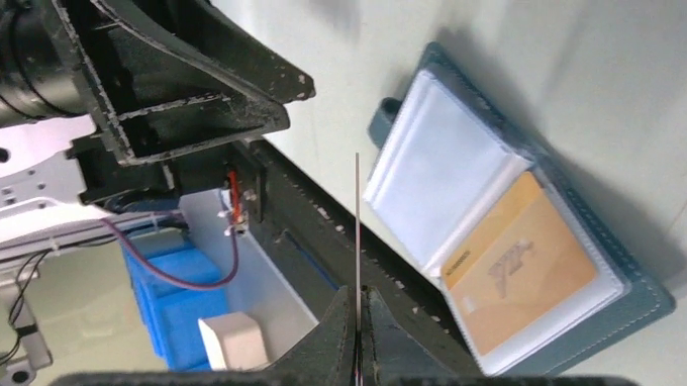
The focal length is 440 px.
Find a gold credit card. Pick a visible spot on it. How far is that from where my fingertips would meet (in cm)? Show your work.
Where the fingertips would meet: at (359, 294), depth ~ 14.9 cm
Gold credit card: at (519, 267), depth ~ 19.3 cm
Forward = object depth - fingertip depth = 19.3 - 14.9 = 4.4 cm
Right of the fingertips ~ 7.1 cm
Down from the fingertips ~ -0.7 cm
Distance = sqrt(forward**2 + right**2 + down**2) = sqrt(4.4**2 + 7.1**2 + (-0.7)**2) = 8.4 cm
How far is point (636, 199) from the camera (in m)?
0.158
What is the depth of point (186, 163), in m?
0.462
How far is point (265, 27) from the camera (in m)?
0.363
